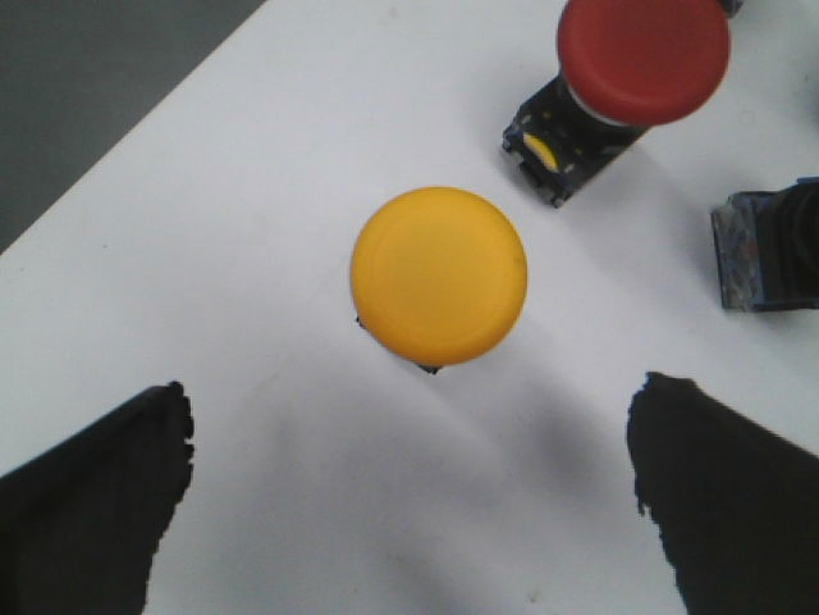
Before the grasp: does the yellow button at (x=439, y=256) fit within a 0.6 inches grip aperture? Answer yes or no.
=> No
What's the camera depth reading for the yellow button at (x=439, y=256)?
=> Approximately 5.2 inches
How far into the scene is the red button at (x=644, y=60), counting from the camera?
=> Approximately 5.4 inches
